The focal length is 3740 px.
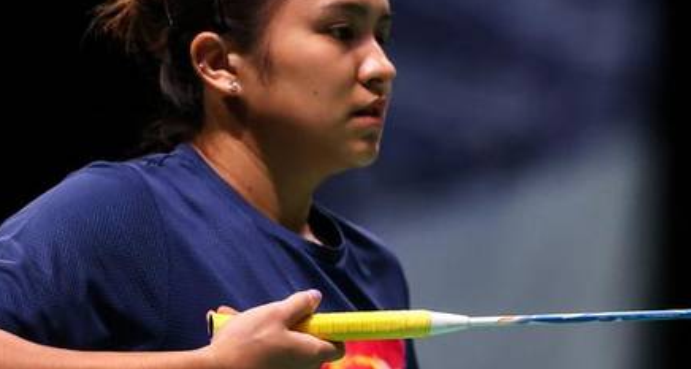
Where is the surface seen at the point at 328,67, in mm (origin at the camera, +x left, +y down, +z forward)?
(19, -137, 4373)

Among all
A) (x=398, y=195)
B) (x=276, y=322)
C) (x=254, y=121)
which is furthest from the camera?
(x=398, y=195)

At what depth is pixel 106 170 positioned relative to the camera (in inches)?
163

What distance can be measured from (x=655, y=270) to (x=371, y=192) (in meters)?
0.74

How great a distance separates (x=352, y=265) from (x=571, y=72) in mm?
4154

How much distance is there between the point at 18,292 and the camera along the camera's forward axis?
377 cm

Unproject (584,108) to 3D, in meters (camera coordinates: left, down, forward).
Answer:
(-0.56, -0.18, 8.78)

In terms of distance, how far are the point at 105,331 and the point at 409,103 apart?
484cm

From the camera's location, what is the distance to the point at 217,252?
4.21 m

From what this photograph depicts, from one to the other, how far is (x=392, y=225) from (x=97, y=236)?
188 inches

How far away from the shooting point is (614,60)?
8811 millimetres

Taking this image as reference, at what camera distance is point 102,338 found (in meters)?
3.96

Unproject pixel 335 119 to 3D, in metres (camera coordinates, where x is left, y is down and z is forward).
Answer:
(0.01, -0.08, 4.40)

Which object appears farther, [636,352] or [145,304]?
[636,352]

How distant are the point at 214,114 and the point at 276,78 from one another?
17 centimetres

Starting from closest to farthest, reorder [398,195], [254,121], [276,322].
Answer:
[276,322], [254,121], [398,195]

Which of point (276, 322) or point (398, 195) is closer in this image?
point (276, 322)

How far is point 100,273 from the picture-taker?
3950 mm

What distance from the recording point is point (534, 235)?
8.86 meters

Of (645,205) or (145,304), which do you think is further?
(645,205)

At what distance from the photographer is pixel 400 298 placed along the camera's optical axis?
4.89 metres

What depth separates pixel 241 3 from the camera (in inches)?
176

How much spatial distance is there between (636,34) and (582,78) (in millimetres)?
176
